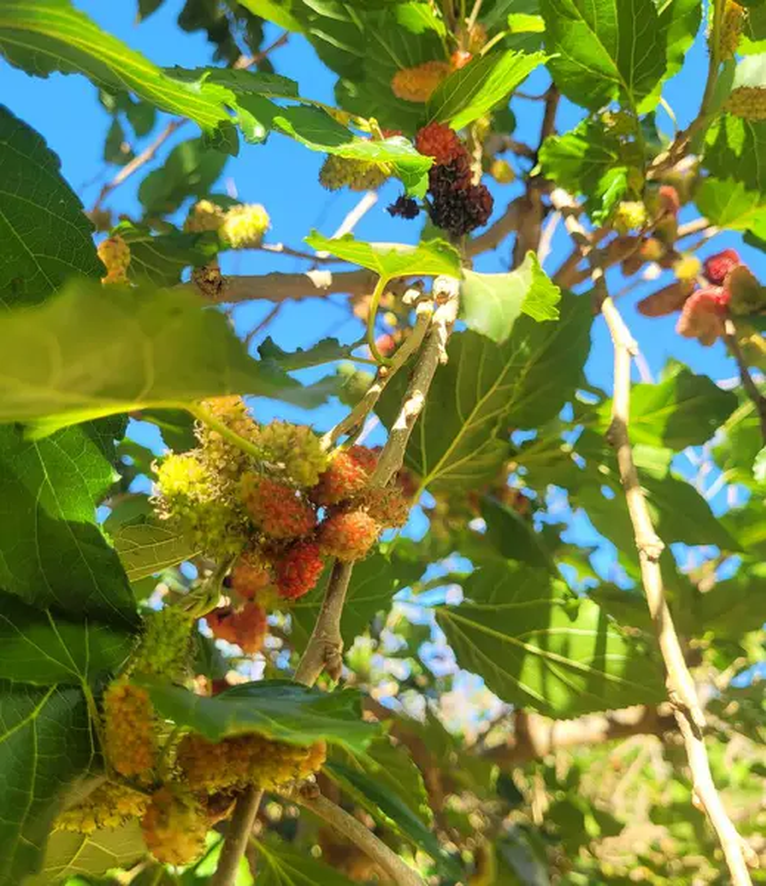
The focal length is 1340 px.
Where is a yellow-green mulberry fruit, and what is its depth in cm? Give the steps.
Location: (199, 505)
Edges: (163, 459), (238, 553)
Apparent size = √((238 - 163)² + (553 - 459)²) = 120 px
Actual size ≈ 2.5 cm
Depth = focal length · actual size / apparent size = 1340 · 2.5 / 120 = 27.9 cm
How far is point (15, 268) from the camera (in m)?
0.28
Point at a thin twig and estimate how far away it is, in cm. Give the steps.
Location: (657, 601)
Edges: (595, 278), (737, 885)
Apparent size = √((737 - 595)² + (885 - 278)²) = 623 px
Actual size ≈ 14.3 cm
Depth = focal length · actual size / apparent size = 1340 · 14.3 / 623 = 30.8 cm
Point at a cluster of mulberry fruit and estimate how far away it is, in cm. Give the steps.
Location: (270, 513)
Edges: (155, 498), (400, 524)
Apparent size = √((400 - 155)² + (524 - 498)²) = 246 px
Actual size ≈ 5.3 cm
Depth = focal length · actual size / apparent size = 1340 · 5.3 / 246 = 28.9 cm
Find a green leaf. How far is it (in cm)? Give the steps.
Location: (269, 712)
Edges: (154, 703), (375, 727)
Apparent size = √((375 - 154)² + (727 - 703)²) = 222 px
Actual size ≈ 4.2 cm
Depth = focal length · actual size / apparent size = 1340 · 4.2 / 222 = 25.4 cm
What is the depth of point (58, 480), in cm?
28.0
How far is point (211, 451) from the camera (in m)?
0.28
